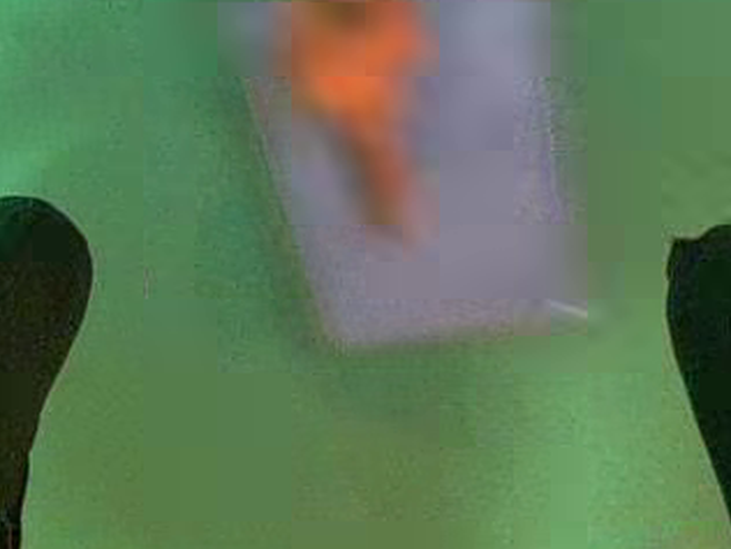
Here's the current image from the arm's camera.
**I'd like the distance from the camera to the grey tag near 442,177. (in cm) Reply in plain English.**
The distance between the lens and the grey tag near 442,177 is 15.3 centimeters.

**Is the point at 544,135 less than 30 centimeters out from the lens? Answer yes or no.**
yes

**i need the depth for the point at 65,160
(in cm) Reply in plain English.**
The distance between the lens and the point at 65,160 is 14.3 centimeters.

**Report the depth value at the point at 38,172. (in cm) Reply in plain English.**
The camera is separated from the point at 38,172 by 14.4 centimeters.

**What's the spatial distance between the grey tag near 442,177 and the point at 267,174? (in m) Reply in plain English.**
As the crow flies, the grey tag near 442,177 to the point at 267,174 is 0.028 meters.

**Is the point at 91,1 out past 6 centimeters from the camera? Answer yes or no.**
yes

